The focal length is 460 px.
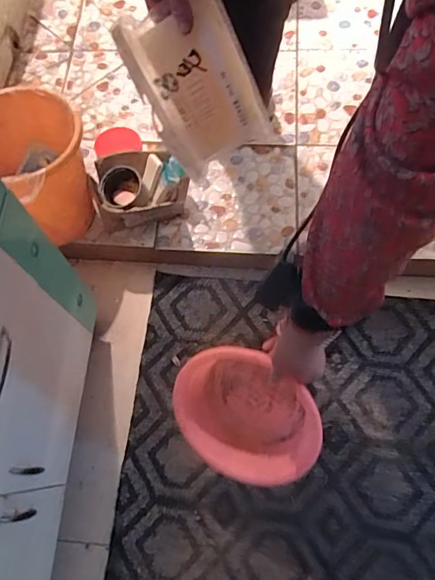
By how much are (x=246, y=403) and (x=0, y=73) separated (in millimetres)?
1036

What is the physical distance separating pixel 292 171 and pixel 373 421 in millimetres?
578

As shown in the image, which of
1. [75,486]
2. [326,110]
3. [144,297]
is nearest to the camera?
[75,486]

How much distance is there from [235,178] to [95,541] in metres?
0.810

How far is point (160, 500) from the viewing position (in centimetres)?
90.8

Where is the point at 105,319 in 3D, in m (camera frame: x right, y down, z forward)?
(-0.247, 0.066, 1.016)

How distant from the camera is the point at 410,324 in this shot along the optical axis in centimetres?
102.5

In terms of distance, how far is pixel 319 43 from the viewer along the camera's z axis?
4.056ft

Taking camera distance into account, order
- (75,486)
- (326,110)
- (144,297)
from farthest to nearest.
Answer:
(326,110) > (144,297) > (75,486)

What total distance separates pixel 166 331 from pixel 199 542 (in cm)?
41.5

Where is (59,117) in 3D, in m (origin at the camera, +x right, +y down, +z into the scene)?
(-0.311, -0.339, 0.896)

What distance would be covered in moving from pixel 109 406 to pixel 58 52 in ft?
3.149

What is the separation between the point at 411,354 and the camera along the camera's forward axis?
0.999 metres

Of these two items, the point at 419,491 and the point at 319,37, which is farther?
the point at 319,37

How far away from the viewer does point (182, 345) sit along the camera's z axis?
3.288 feet

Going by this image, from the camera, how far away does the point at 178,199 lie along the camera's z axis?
3.250ft

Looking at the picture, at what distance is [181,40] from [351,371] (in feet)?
2.336

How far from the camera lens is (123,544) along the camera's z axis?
0.884 metres

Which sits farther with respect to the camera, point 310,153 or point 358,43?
point 358,43

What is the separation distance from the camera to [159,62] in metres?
0.611

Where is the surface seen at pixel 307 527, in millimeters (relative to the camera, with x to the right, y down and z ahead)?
(168, 447, 887)

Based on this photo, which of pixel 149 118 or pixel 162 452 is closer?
pixel 162 452

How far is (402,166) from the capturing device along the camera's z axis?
1.007ft
